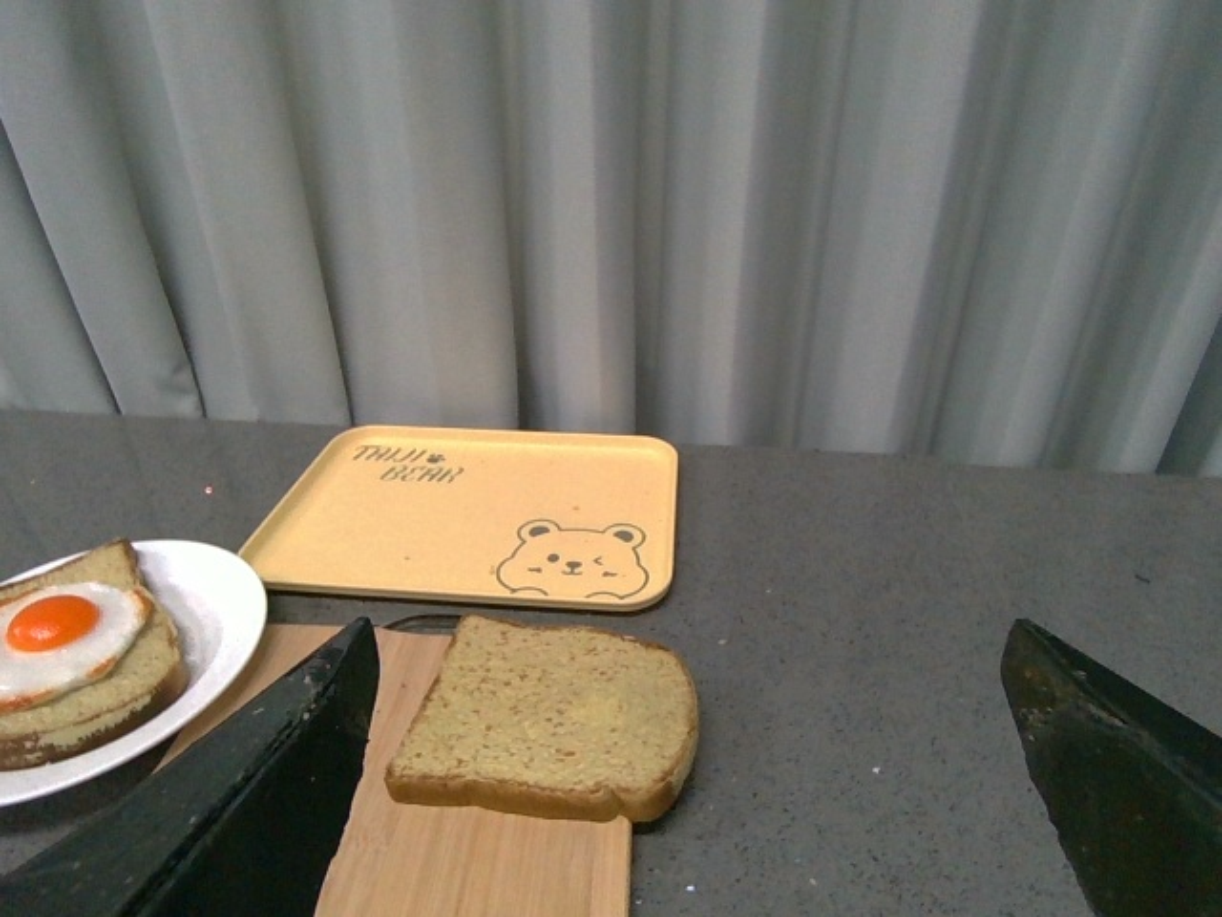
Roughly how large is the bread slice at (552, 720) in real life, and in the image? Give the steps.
Actual size ~ 14.1 cm
Edge pixels: (422, 706), (695, 736)
Size in the image = sqrt((695 - 422)**2 + (736 - 706)**2) = 275 px
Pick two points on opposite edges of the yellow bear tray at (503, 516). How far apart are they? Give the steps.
Actual size ~ 31.6 cm
Edge pixels: (276, 506), (674, 525)
Size in the image = sqrt((674 - 276)**2 + (525 - 506)**2) = 398 px
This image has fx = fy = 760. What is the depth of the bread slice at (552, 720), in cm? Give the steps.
Depth = focal length * actual size / size in the image = 760 * 14.1 / 275 = 39.0 cm
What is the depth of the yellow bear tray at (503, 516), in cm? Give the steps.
Depth = focal length * actual size / size in the image = 760 * 31.6 / 398 = 60.3 cm
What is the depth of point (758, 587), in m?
0.528
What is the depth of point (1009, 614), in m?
0.506
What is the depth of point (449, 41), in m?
0.551
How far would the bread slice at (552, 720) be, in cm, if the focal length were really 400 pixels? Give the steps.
Depth = focal length * actual size / size in the image = 400 * 14.1 / 275 = 20.5 cm
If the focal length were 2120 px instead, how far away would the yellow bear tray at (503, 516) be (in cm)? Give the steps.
Depth = focal length * actual size / size in the image = 2120 * 31.6 / 398 = 168.3 cm
